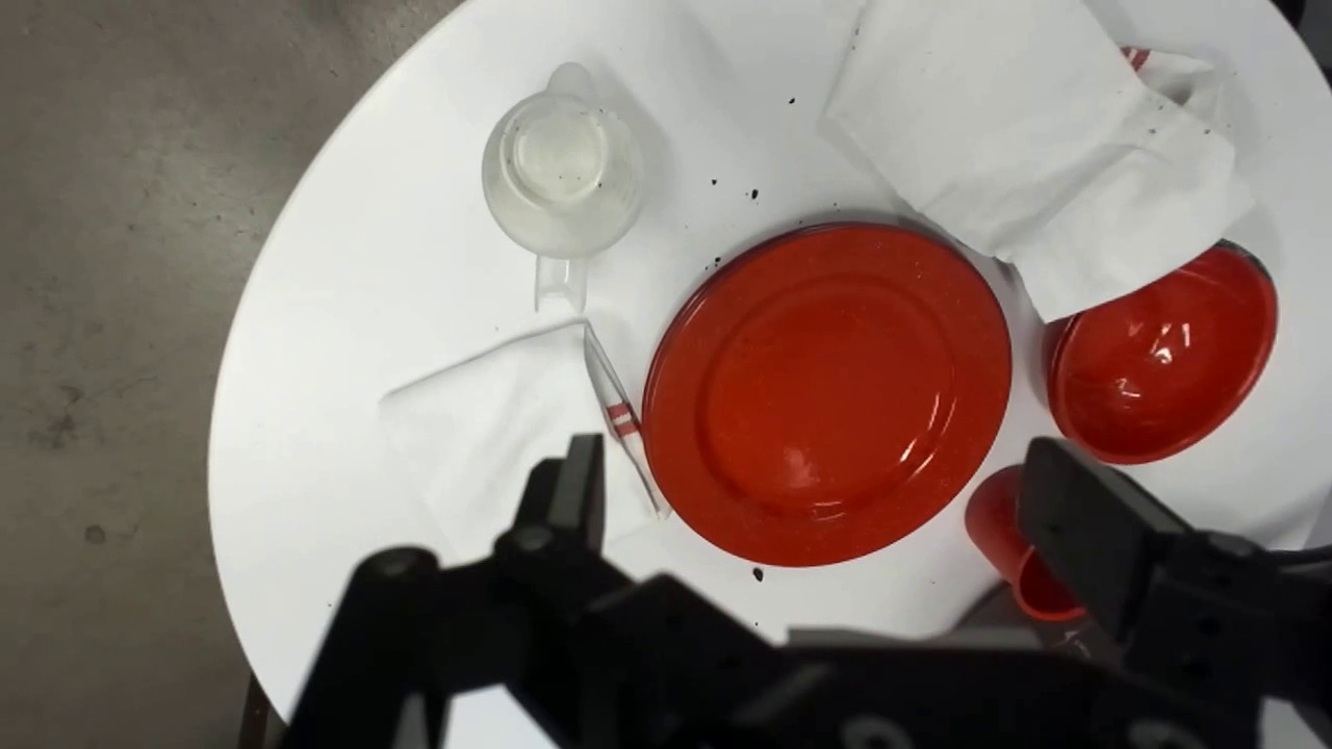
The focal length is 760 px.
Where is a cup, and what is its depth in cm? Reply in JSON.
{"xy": [557, 147], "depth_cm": 38.0}
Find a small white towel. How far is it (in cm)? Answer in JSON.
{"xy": [996, 110], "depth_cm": 45.3}
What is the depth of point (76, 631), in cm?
133.4
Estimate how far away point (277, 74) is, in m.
1.06
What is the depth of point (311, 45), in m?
1.05
